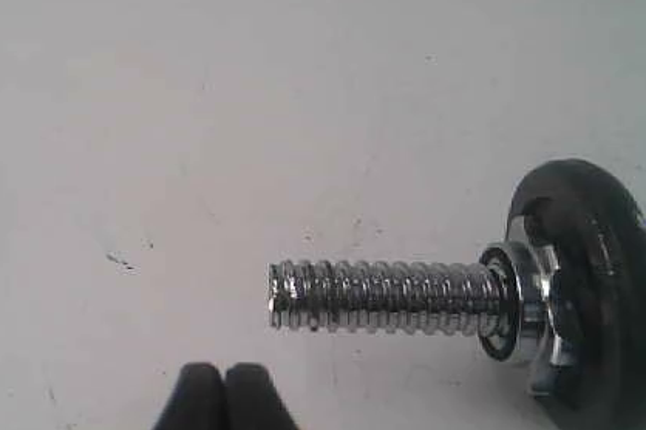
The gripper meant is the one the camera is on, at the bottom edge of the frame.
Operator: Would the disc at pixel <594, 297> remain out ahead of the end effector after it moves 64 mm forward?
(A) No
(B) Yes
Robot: (B)
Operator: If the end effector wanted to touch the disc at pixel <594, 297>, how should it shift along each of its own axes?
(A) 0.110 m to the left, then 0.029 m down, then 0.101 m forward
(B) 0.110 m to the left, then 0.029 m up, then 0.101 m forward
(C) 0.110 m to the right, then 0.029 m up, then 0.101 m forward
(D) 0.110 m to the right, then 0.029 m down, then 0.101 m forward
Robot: (D)
